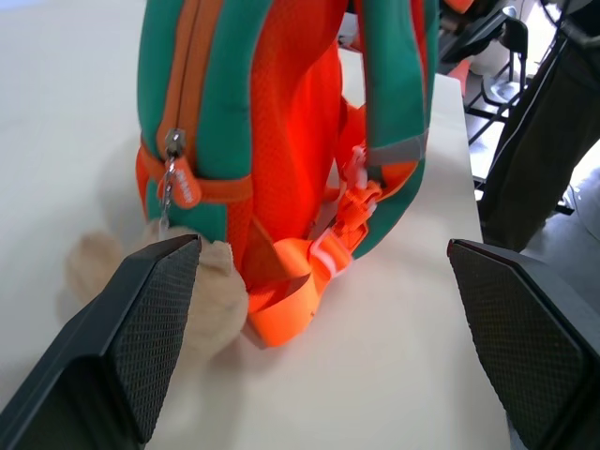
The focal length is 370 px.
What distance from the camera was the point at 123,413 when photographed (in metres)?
0.063

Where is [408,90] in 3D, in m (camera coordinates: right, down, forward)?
(0.053, -0.067, 0.180)

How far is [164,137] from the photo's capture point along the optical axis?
147 mm

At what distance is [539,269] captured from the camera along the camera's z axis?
0.073 m

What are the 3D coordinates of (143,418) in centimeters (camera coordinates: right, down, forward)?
(-2.9, 3.5, 6.7)

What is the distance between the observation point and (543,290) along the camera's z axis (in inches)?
2.68

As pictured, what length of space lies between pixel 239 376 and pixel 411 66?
0.586 ft

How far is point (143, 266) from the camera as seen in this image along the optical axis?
0.075 metres

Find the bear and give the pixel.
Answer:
(202, 299)

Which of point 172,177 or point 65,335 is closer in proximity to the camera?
point 65,335

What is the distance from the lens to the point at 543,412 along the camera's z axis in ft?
0.212

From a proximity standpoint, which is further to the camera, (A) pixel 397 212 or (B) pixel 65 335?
(A) pixel 397 212

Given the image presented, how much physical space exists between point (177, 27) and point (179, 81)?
18 millimetres

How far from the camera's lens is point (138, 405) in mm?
65

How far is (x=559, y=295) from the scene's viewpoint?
6.7 cm

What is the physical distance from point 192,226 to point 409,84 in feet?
0.399

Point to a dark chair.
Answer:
(498, 37)

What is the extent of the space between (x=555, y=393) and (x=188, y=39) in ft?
0.473
